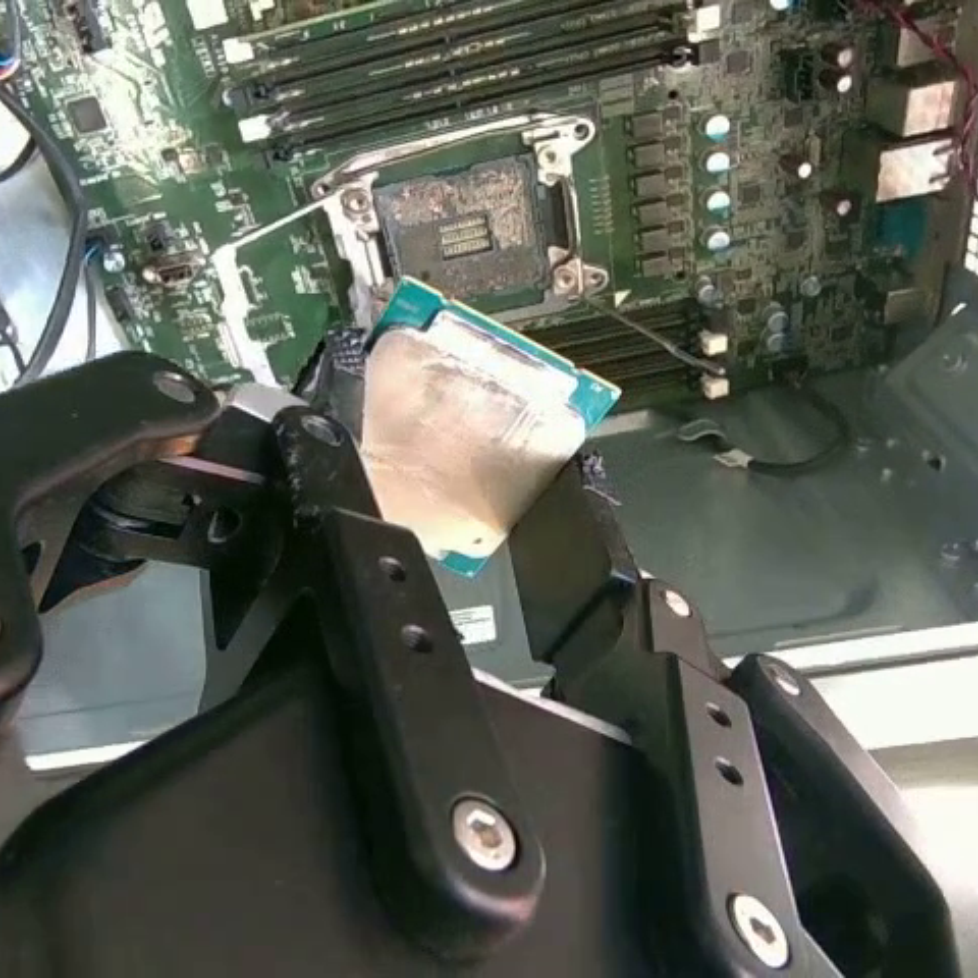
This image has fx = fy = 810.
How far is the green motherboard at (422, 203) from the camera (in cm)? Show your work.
Real span ≈ 30.1 cm
Edge pixels: (90, 203), (924, 203)
Span in pixels = 924 - 90 = 834 px
Distance from the camera = focal length * real span / span in pixels = 810 * 30.1 / 834 = 29.2 cm
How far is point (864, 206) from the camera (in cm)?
29.4
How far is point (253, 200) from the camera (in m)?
0.299
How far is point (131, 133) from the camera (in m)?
0.286
